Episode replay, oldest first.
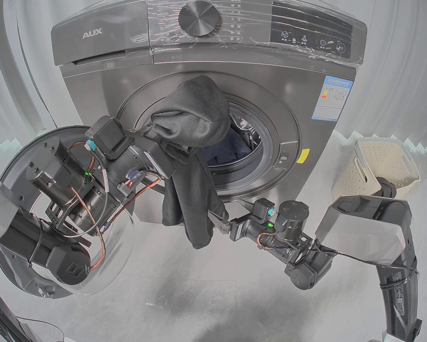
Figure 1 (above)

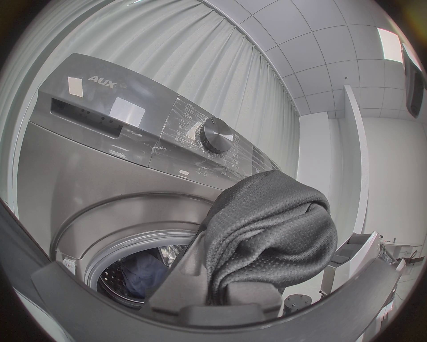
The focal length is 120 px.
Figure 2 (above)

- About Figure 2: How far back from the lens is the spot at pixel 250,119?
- It's roughly 44.8 inches from the lens.
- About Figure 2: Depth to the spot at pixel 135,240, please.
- Depth: 5.2 inches.
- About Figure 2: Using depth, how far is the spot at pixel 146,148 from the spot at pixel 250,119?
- About 48.3 inches apart.
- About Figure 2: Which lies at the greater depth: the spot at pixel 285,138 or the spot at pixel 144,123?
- My answer is the spot at pixel 285,138.
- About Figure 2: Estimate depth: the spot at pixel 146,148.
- I'd estimate 5.2 inches.
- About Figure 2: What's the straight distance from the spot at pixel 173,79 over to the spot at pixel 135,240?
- Close to 36.0 inches.
